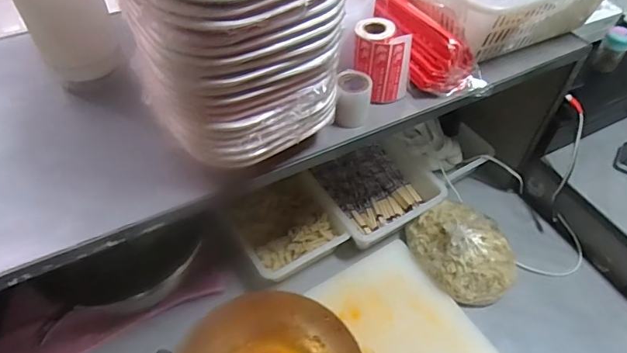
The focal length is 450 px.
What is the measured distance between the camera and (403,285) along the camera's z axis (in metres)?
0.75

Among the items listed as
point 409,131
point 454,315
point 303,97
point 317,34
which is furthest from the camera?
point 409,131

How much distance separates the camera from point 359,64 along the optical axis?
545mm

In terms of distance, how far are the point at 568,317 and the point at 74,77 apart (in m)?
0.82

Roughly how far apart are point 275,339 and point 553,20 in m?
0.56

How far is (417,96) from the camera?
584mm

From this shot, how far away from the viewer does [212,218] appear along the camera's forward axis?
734 mm

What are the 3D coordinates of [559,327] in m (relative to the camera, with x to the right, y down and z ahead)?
(0.408, 0.250, 0.731)

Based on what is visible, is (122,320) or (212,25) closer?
(212,25)

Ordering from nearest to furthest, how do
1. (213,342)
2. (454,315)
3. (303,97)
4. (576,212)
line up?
1. (303,97)
2. (213,342)
3. (454,315)
4. (576,212)

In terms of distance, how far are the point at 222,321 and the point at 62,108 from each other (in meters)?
0.34

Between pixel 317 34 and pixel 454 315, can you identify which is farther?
pixel 454 315

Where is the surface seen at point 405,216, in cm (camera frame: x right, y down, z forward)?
(16.7, 7.2, 81.3)

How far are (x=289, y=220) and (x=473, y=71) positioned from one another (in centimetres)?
39.7

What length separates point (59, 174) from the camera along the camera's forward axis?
54.2 cm

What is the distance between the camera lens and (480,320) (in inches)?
28.50

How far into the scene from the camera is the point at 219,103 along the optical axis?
15.39 inches

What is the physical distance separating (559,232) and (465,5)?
0.50m

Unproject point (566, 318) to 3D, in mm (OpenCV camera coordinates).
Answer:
(424, 238, 738)

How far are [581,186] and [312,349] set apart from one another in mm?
569

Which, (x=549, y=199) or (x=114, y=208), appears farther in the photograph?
(x=549, y=199)

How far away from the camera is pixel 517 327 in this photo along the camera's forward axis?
28.68 inches

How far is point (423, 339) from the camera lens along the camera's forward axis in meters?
0.70
